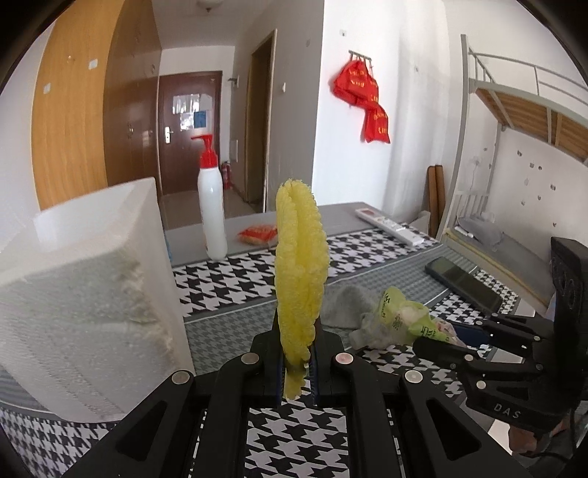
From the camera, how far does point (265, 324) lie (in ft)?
0.82

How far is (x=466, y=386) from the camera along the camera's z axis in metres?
0.10

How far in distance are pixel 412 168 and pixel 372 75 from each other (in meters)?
0.94

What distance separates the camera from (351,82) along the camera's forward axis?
1.02 m

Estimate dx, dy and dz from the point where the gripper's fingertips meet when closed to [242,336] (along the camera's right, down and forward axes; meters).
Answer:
(-0.058, 0.054, 0.102)

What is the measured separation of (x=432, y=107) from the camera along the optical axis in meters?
1.51

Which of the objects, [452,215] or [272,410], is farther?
[452,215]

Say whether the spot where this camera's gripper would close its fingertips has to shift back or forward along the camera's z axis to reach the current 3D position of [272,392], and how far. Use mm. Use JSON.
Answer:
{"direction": "back", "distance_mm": 64}

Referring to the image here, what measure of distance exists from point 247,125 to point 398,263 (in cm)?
260.2

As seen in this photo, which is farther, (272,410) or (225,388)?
(272,410)

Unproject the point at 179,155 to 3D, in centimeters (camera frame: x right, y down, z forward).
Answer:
(-185.1, -159.8, 300.5)

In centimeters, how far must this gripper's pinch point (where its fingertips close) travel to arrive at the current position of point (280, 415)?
10.6

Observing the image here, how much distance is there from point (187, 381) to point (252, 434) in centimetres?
12.9

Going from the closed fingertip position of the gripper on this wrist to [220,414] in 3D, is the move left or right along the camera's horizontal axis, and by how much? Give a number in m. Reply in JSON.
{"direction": "left", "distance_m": 0.021}

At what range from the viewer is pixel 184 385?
6.0 centimetres

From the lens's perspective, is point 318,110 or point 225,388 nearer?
point 225,388

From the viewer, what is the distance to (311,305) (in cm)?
7.5

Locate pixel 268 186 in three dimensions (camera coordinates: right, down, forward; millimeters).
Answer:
(-266, -659, 2093)

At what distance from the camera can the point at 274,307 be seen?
276 mm

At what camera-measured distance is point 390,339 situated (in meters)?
0.21

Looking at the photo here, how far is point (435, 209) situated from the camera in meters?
2.02

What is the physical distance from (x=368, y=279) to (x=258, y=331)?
0.613ft

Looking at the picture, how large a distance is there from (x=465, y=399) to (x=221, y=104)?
157.12 inches

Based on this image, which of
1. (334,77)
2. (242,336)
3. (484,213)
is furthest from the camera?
(484,213)

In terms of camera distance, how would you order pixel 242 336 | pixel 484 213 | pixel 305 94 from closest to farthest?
pixel 242 336
pixel 305 94
pixel 484 213

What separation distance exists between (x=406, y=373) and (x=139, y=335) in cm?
12.7

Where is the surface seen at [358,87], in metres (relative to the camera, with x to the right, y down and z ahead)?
(0.373, -1.006, 1.043)
